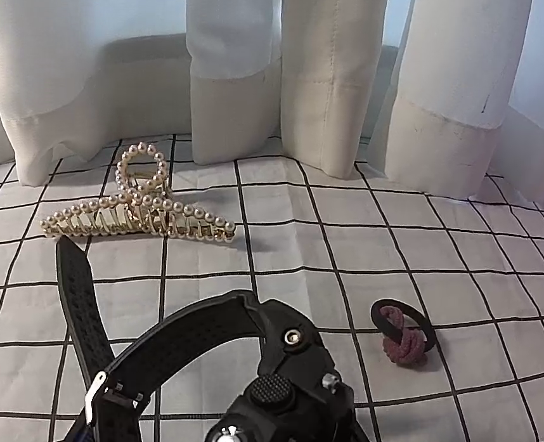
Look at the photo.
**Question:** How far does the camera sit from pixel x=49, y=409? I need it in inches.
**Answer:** It's 5.2 in away.

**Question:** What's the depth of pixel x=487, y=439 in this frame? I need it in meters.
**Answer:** 0.143 m.

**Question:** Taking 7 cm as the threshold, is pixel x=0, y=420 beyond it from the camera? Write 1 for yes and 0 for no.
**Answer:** 1

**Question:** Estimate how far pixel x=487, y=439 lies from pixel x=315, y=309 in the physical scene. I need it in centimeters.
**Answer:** It's about 11.0 cm.

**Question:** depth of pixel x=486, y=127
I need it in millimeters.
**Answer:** Close to 247 mm.

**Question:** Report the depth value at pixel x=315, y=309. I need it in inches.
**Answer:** Somewhere near 7.4 in.

